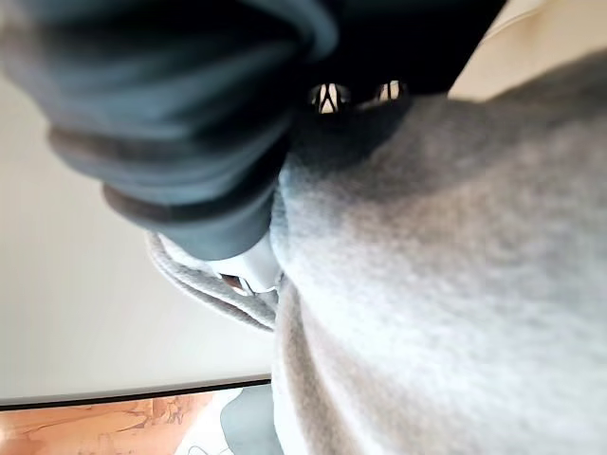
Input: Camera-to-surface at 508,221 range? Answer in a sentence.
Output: The depth of the surface at 508,221 is 2.3 inches.
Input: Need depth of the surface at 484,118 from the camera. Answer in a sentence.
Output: From the lens, the surface at 484,118 is about 2.4 inches away.
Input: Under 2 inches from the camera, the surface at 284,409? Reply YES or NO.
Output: NO.
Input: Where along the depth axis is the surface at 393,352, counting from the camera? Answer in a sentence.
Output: The camera is separated from the surface at 393,352 by 2.9 inches.
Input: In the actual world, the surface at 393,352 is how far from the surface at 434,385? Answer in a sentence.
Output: The surface at 393,352 and the surface at 434,385 are 0.4 inches apart.
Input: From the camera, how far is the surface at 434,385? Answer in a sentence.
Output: In this image, the depth of the surface at 434,385 is roughly 2.7 inches.
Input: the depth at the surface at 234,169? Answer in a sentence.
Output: The surface at 234,169 sits 2.6 inches from the camera.
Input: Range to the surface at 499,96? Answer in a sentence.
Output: From where the picture was taken, the surface at 499,96 is about 2.5 inches away.
